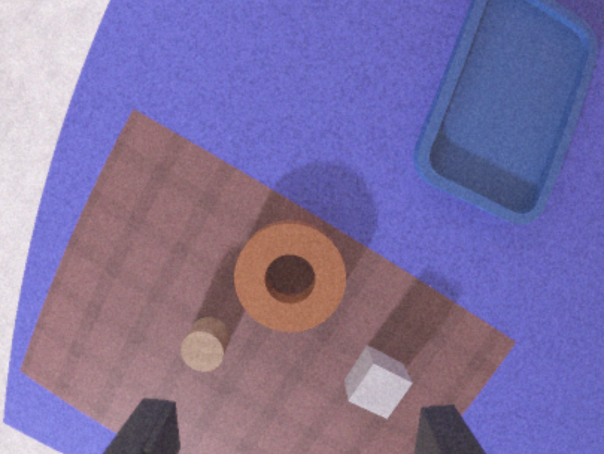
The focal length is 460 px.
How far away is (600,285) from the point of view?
311 mm

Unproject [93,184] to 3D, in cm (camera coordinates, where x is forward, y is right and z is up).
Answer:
(29.8, -14.4, 3.1)

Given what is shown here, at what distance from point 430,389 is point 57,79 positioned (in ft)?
3.52

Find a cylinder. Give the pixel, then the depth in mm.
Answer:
(205, 344), 285 mm

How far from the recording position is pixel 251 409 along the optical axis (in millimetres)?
322

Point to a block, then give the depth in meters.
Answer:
(376,383), 0.287 meters

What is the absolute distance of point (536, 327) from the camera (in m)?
0.32

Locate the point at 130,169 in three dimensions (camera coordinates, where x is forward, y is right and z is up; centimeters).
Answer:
(29.7, -11.5, 4.0)

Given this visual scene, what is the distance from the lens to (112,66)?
0.940 feet

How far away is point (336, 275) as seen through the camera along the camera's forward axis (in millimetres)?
288

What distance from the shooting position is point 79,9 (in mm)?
962

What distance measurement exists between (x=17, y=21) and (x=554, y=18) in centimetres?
119.8

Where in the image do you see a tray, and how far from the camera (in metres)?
[507, 100], 0.288 metres

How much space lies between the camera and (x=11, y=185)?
1023mm

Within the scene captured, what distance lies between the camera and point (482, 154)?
0.29 m
